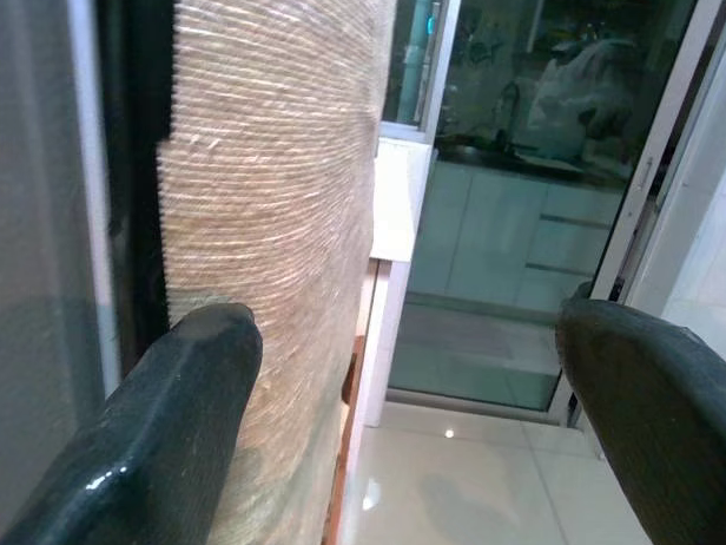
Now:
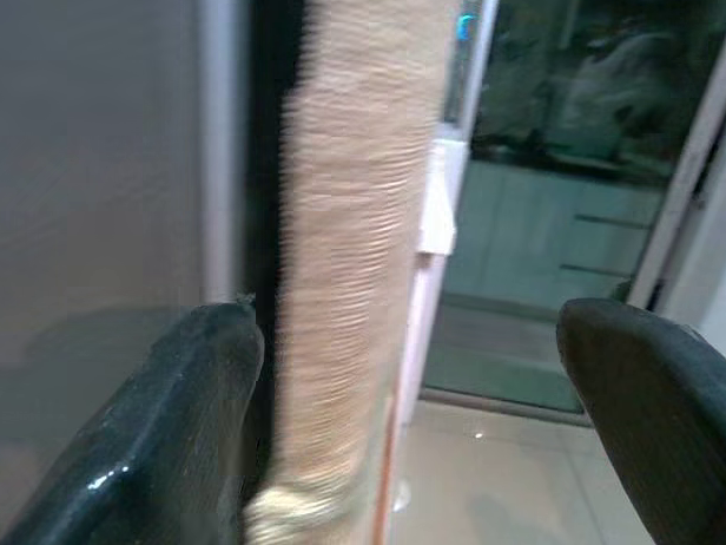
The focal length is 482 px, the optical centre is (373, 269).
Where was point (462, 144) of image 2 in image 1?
[426, 147]
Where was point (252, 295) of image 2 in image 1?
hidden
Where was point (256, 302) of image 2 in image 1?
hidden
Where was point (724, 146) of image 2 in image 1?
[680, 151]
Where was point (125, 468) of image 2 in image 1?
on the gripper
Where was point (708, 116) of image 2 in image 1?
[666, 121]
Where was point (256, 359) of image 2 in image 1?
on the gripper
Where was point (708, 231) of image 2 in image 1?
[666, 233]
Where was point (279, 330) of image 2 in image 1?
hidden
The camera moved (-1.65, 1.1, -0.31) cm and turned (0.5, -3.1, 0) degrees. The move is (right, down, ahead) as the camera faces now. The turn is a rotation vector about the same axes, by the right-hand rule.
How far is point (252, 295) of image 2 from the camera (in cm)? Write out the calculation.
In image 1: hidden, so can't triangulate
Depth: about 10.9 cm
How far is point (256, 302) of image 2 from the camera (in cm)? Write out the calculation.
In image 1: hidden, so can't triangulate
Depth: about 11.0 cm
